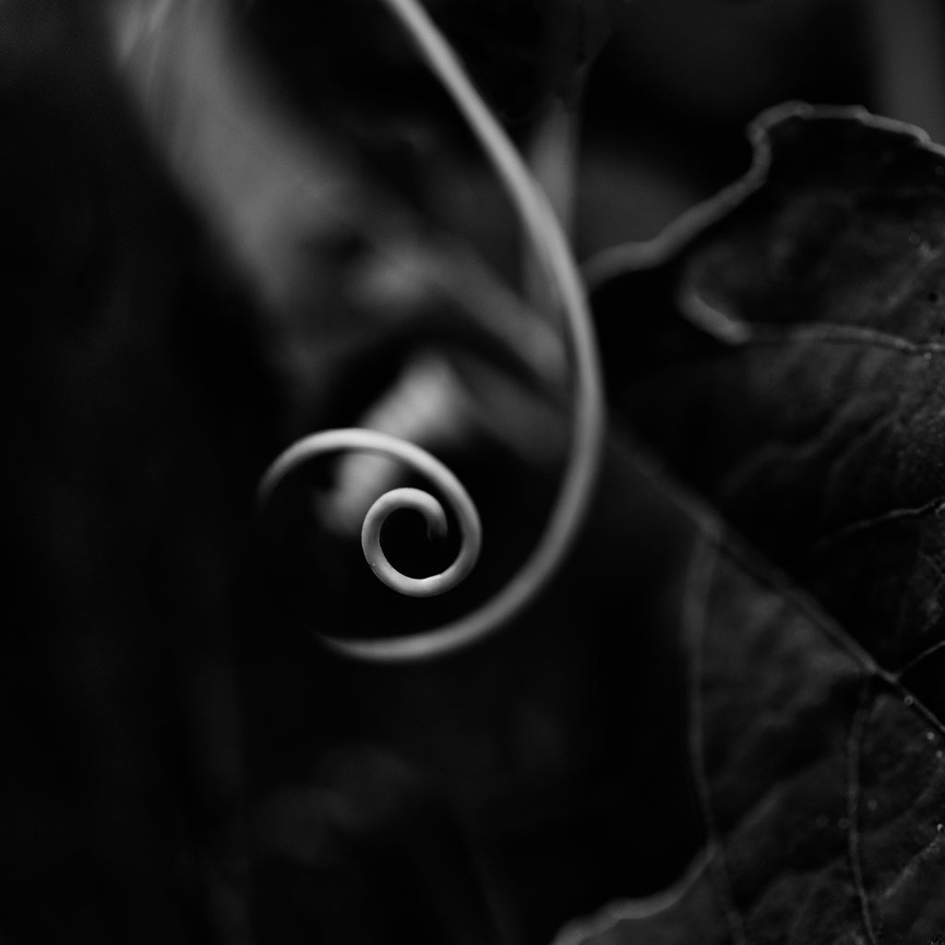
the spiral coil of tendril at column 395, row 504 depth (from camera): 0.09 m.
